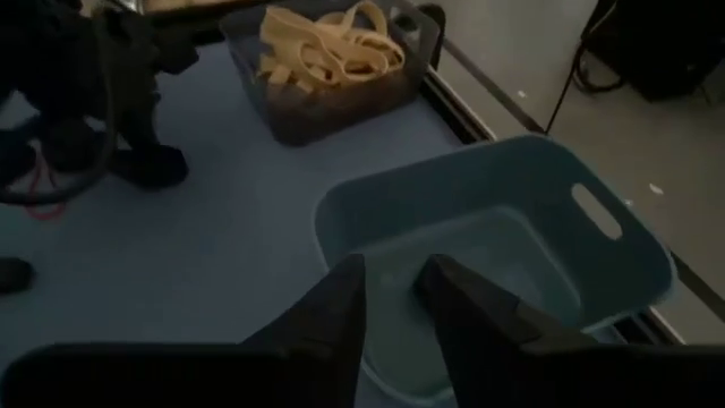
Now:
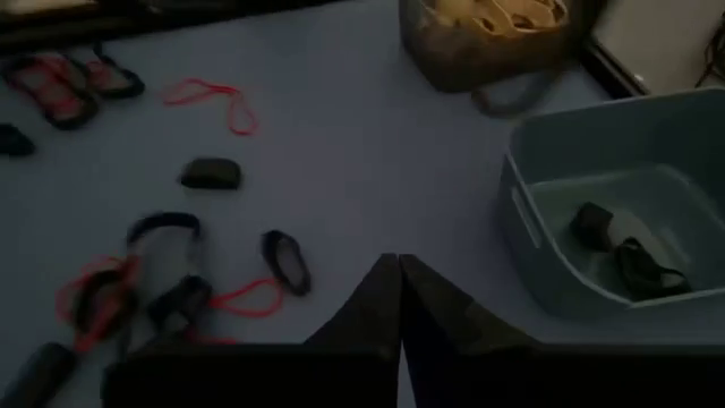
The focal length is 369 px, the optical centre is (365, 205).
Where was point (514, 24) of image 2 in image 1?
[350, 71]
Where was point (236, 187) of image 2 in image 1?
[27, 287]
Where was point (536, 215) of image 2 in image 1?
hidden
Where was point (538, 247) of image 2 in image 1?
hidden
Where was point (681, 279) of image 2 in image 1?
hidden
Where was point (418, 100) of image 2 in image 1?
[262, 156]
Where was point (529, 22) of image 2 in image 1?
[369, 66]
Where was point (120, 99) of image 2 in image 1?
out of view
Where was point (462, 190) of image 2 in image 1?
[303, 258]
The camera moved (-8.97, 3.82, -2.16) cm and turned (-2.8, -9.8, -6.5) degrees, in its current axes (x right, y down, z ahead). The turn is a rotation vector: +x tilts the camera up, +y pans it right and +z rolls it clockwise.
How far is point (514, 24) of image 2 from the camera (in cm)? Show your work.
In image 1: (350, 71)
Lens distortion: small
Corrected for the turn = (350, 71) rotated by (2.8, 9.8, 6.5) degrees = (430, 51)
Shift in x = 430 − 514 = -84 px
Pixels from centre = 430 − 365 = 65 px
Depth = (focal length × move right − pixels from centre × move ahead) ÷ shift = (369 × (-8.97) − 65 × (-2.16)) ÷ (-84) = (-3309.93 − (-140.4)) ÷ (-84) = -3169.53 ÷ (-84) = 37.7 cm
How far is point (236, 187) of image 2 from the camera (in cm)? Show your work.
In image 1: (27, 287)
Lens distortion: small
Corrected for the turn = (27, 287) rotated by (2.8, 9.8, 6.5) degrees = (125, 229)
Shift in x = 125 − 236 = -111 px
Pixels from centre = 125 − 365 = -240 px
Depth = (focal length × move right − pixels from centre × move ahead) ÷ shift = (369 × (-8.97) − (-240) × (-2.16)) ÷ (-111) = (-3309.93 − 518.4) ÷ (-111) = -3828.33 ÷ (-111) = 34.5 cm
